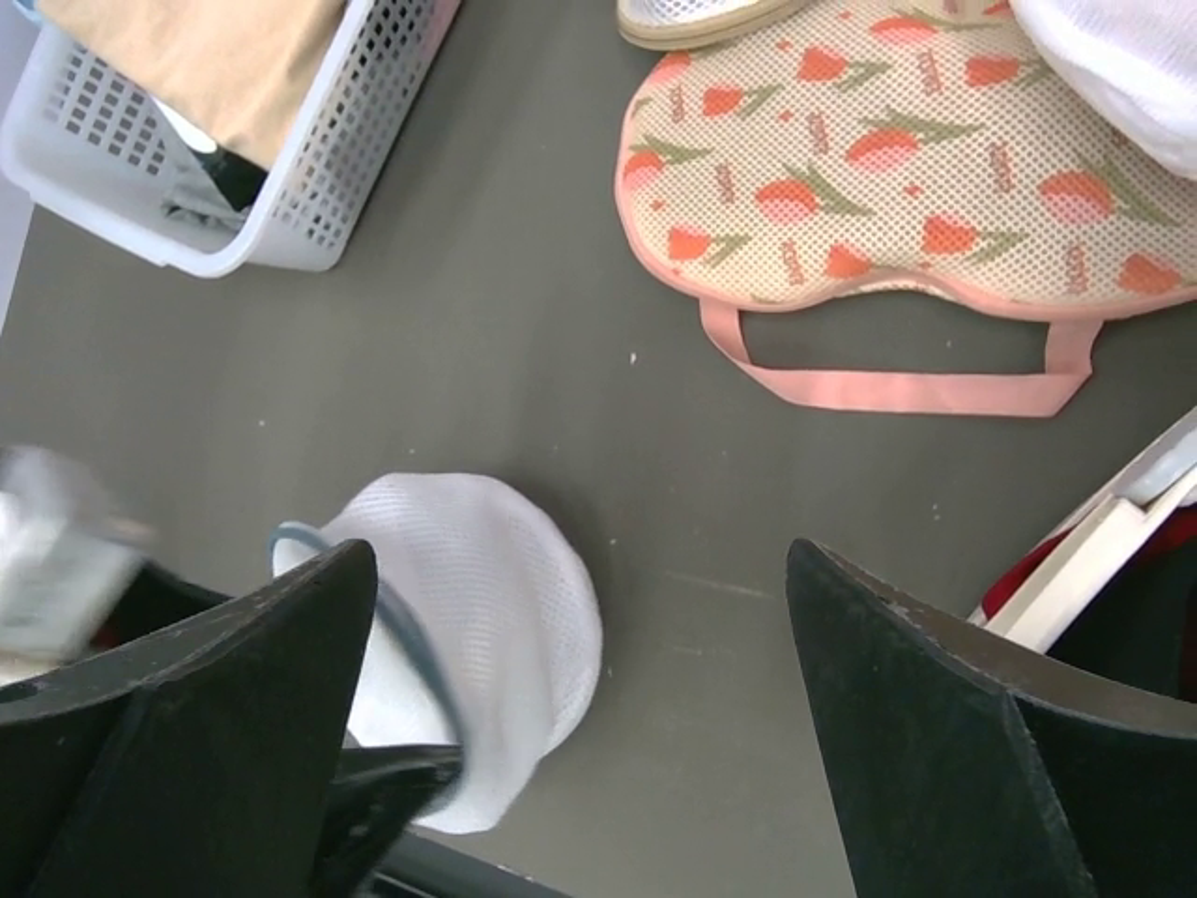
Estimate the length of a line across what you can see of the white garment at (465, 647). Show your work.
True size ≈ 16.5 cm
Edge pixels: (385, 478), (528, 777)
Size in pixels = √((528 − 385)² + (777 − 478)²) = 331 px
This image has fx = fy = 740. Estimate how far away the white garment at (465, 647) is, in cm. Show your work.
Depth = focal length × true size / size in pixels = 740 × 16.5 / 331 = 36.9 cm
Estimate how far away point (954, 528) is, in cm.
35.8
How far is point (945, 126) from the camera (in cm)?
32.9
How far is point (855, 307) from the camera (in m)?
0.388
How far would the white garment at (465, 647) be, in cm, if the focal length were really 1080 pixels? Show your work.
Depth = focal length × true size / size in pixels = 1080 × 16.5 / 331 = 53.8 cm
